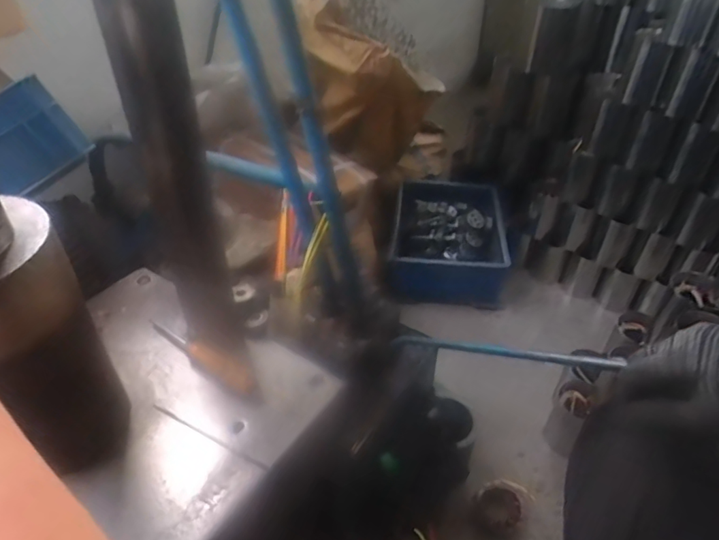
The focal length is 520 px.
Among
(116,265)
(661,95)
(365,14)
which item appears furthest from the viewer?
(365,14)

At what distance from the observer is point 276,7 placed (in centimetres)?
56.5

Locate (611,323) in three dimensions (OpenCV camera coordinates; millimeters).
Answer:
(622, 132, 1278)

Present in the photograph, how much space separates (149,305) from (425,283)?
0.764 meters

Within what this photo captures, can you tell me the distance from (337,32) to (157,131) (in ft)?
2.325

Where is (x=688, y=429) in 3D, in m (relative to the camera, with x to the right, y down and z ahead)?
(0.254, 0.123, 0.399)

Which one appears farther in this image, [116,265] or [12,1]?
[116,265]

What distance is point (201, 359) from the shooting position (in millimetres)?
637

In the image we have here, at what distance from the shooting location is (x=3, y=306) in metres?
0.390

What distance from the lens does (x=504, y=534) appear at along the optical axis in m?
0.891

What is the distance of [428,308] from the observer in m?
1.299

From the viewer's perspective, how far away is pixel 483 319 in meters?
1.308

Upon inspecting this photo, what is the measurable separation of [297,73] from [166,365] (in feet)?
1.274

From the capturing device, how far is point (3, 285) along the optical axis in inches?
15.22

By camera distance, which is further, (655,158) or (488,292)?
(488,292)

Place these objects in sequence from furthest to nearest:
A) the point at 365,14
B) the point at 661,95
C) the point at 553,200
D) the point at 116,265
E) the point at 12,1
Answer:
the point at 365,14 → the point at 553,200 → the point at 661,95 → the point at 116,265 → the point at 12,1

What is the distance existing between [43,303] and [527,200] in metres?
1.165

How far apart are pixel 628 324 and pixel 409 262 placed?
51.9 cm

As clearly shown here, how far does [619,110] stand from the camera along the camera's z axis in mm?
1104

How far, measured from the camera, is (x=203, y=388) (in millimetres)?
621

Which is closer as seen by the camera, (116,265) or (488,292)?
(116,265)

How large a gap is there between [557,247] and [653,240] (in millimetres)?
226

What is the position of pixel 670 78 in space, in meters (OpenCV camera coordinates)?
(0.615, -0.379, 1.023)
